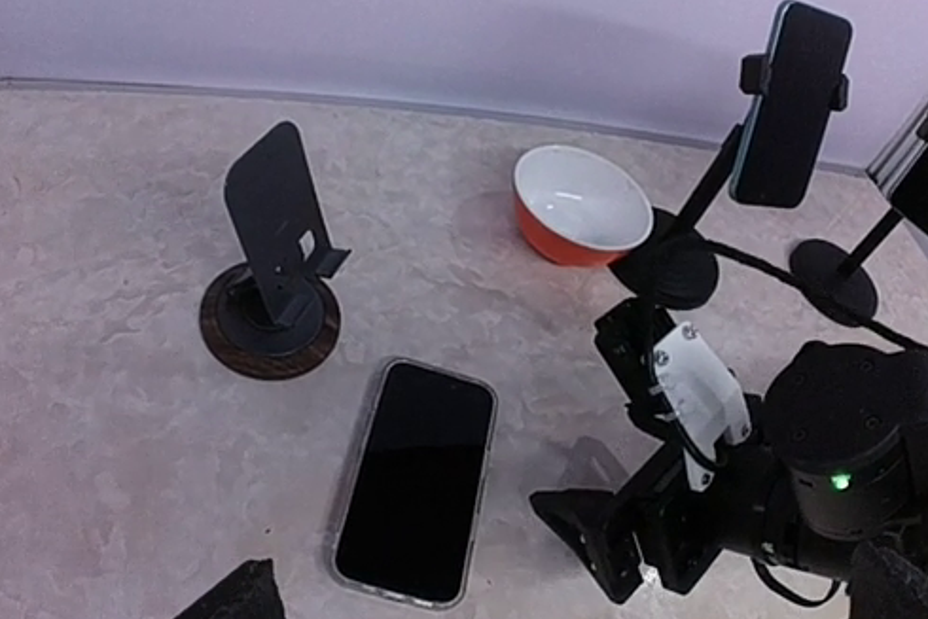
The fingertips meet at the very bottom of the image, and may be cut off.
The off-center distance of the phone stand near <247, 311> from the gripper centerline is 0.196 m left.
The forward distance from the fingertips along the gripper's axis to the phone stand near <247, 311> is 0.277 m.
